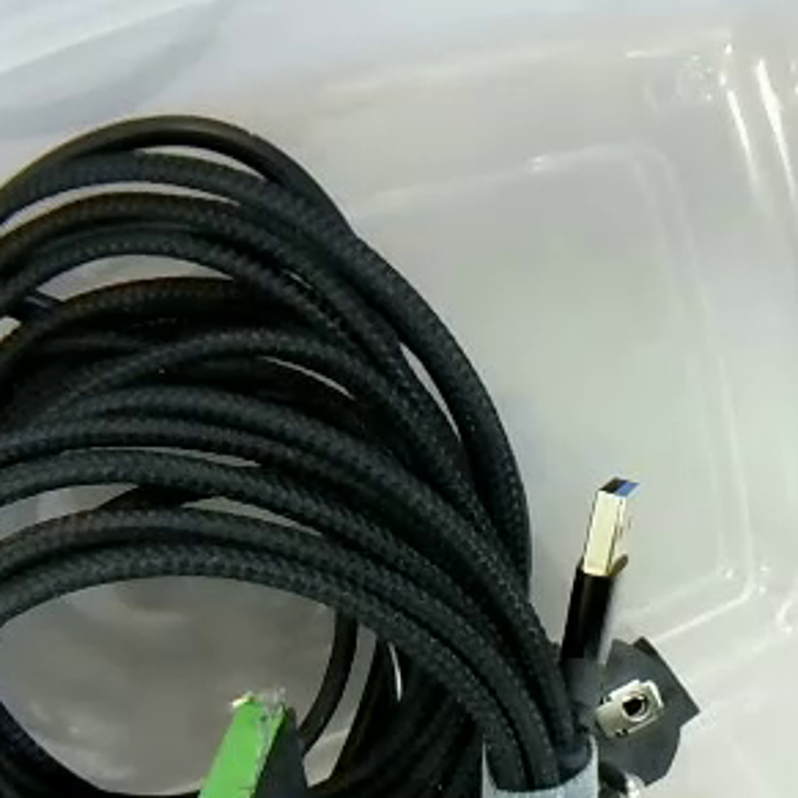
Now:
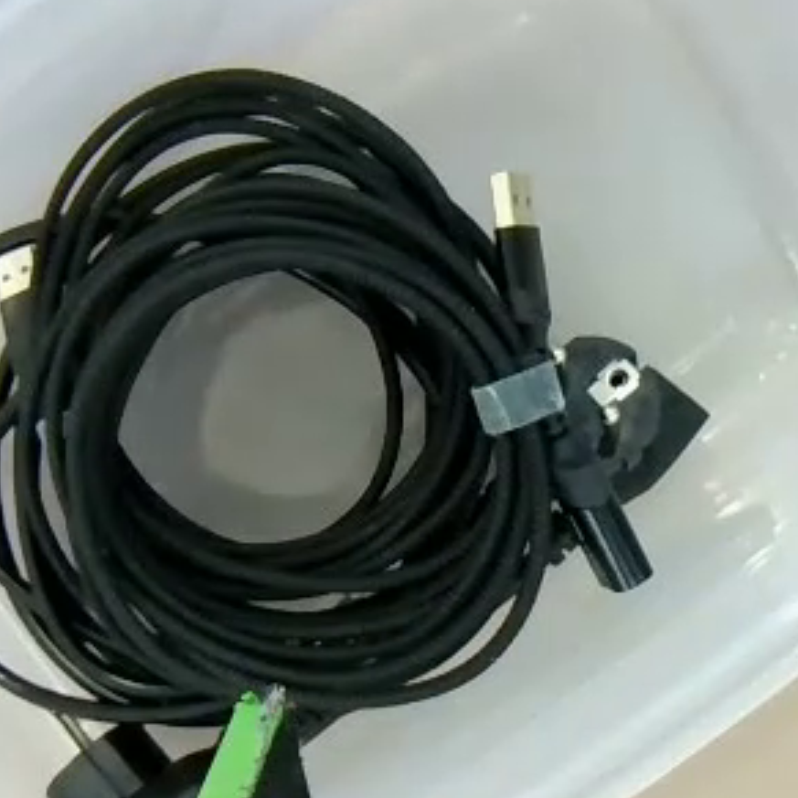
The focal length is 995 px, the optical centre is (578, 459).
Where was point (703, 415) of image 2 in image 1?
[694, 711]
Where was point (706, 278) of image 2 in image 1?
[738, 528]
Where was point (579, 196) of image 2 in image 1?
[627, 394]
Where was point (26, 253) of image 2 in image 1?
out of view
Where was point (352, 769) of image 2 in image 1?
out of view
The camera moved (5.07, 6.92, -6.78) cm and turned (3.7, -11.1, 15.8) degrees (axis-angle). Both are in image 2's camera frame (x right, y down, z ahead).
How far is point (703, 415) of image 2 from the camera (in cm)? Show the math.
Same point in image 1: (694, 711)
Lens distortion: small
With the camera's turn undone = (694, 711) rotated by (-3.7, 11.1, -15.8) degrees = (978, 723)
Parallax in y = 723 - 415 = 308 px
Pixels from centre = 723 - 459 = 264 px
Depth = (focal length * move down - pixels from centre * move ahead) / parallax = (995 * 6.92 - 264 * (-6.78)) / 308 = (6885.4 - (-1789.92)) / 308 = 8675.32 / 308 = 28.2 cm
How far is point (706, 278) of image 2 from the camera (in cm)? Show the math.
Same point in image 1: (738, 528)
Lens distortion: small
With the camera's turn undone = (738, 528) rotated by (-3.7, 11.1, -15.8) degrees = (967, 521)
Parallax in x = 967 - 706 = 261 px
Pixels from centre = 967 - 578 = 389 px
Depth = (focal length * move right - pixels from centre * move ahead) / parallax = (995 * 5.07 - 389 * (-6.78)) / 261 = (5044.65 - (-2637.42)) / 261 = 7682.07 / 261 = 29.4 cm
